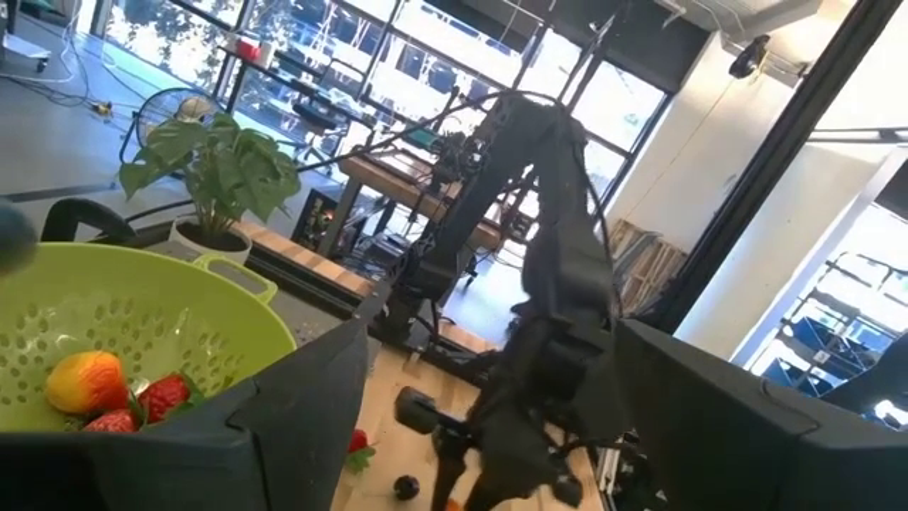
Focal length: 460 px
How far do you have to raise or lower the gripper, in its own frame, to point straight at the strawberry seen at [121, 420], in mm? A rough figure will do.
85 mm down
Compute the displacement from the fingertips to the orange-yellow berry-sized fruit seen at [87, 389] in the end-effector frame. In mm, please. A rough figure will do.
195 mm left; 83 mm down; 94 mm forward
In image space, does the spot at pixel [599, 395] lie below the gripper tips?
yes
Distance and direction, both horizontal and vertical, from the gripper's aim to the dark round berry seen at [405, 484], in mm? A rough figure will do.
64 mm left; 315 mm down
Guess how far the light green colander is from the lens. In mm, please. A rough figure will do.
about 260 mm
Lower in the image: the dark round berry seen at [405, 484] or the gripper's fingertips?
the dark round berry seen at [405, 484]
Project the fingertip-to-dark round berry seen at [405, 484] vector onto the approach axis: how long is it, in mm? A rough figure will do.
about 260 mm
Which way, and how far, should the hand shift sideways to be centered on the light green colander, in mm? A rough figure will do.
194 mm left
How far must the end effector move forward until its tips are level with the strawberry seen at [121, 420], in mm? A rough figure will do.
about 73 mm
